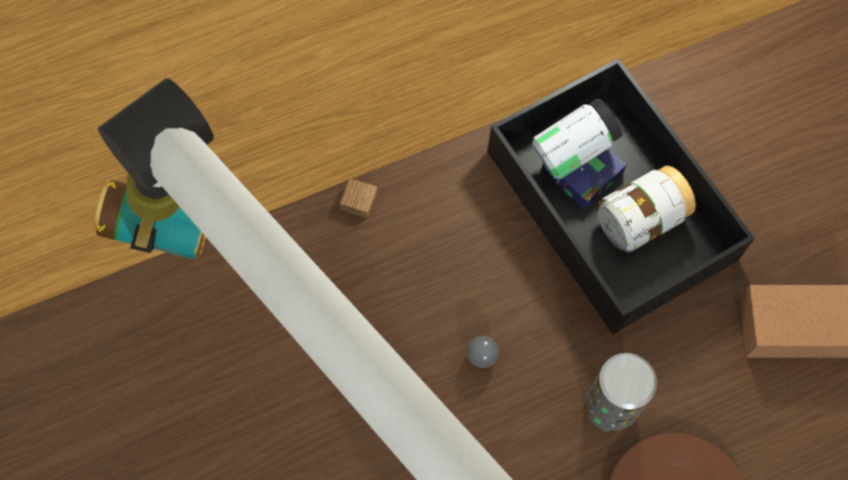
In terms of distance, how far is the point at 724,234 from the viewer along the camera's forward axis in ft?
5.054

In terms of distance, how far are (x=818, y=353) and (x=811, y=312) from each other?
55mm

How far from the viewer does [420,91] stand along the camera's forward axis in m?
2.435

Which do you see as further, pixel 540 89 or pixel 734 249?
pixel 540 89

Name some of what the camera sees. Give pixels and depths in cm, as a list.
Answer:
- ball (482, 351): 145.7 cm
- can (620, 392): 135.5 cm

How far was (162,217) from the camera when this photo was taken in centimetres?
127.6

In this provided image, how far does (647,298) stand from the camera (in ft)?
4.756

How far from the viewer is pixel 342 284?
60.12 inches

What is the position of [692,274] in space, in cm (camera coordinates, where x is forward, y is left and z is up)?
(146.3, -33.0, -4.2)

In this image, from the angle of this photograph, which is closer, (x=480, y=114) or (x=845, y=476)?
(x=845, y=476)

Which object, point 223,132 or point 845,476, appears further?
point 223,132

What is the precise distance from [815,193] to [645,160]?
230mm

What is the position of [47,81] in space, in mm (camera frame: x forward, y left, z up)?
(2424, 767, 323)

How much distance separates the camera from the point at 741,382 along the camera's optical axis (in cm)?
149.0

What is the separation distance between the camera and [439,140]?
7.853 feet

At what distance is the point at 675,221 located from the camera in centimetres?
151.4

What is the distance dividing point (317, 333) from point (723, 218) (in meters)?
0.722

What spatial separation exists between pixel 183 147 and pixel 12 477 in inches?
22.52
